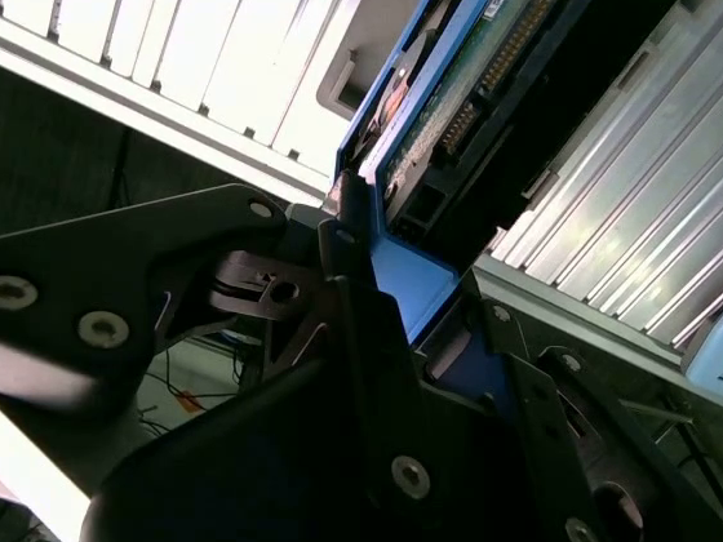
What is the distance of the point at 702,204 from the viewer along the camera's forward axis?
0.451 metres

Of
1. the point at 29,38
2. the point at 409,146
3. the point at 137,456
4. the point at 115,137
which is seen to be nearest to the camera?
the point at 137,456

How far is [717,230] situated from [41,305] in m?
0.543

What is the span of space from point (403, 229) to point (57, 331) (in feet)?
0.285

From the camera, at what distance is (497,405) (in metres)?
0.095

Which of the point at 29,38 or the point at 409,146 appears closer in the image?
the point at 409,146

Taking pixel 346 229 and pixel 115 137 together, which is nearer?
pixel 346 229

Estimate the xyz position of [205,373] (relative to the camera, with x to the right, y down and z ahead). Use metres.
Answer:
(-0.434, 0.286, 1.421)

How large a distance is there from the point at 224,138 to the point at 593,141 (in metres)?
0.305

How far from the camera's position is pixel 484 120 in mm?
119

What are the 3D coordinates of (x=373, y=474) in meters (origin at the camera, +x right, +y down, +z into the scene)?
(0.002, 0.026, 0.064)

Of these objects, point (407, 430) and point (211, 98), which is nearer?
point (407, 430)

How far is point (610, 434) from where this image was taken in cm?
10.5

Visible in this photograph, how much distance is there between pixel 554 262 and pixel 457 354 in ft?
1.298

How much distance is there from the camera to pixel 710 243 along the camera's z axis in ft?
1.548

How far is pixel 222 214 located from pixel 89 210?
4.701 feet

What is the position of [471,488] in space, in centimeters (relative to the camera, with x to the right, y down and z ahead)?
(1.6, 3.2, 7.6)

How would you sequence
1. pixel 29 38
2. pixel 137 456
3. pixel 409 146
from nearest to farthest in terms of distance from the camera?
pixel 137 456, pixel 409 146, pixel 29 38

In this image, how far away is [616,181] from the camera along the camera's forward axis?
1.442 feet

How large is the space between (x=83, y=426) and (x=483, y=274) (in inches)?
17.55

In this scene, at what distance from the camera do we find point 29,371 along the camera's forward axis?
0.064 m

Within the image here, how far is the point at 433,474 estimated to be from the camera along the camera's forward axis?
0.068 metres

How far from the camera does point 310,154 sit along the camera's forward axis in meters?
0.428
